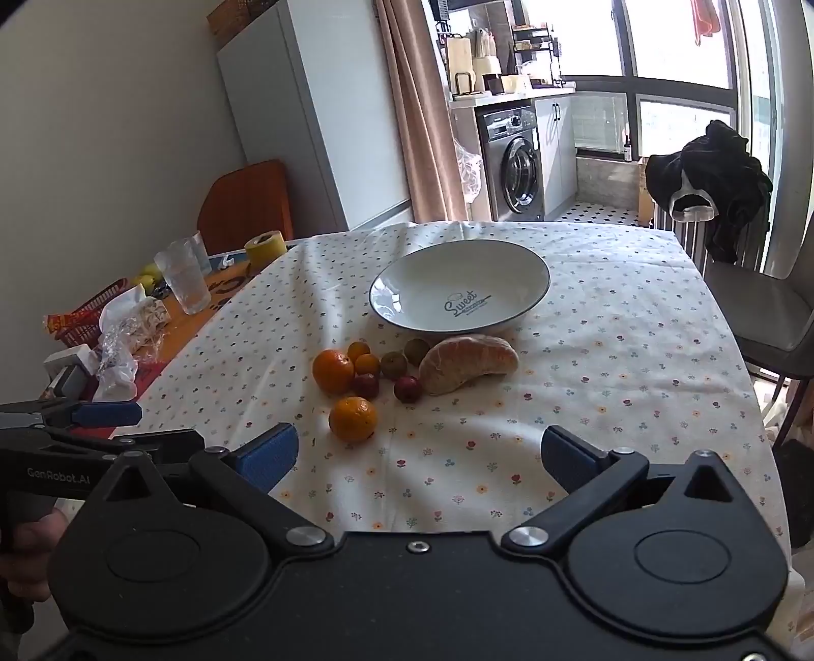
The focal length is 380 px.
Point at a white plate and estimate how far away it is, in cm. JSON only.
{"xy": [456, 288], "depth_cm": 47.6}
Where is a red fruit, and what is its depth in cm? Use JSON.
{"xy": [408, 391], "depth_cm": 33.4}
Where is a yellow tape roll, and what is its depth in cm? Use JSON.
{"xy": [264, 248], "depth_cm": 68.5}
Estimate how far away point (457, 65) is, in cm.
148.6
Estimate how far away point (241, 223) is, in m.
1.242
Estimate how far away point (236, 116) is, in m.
1.217
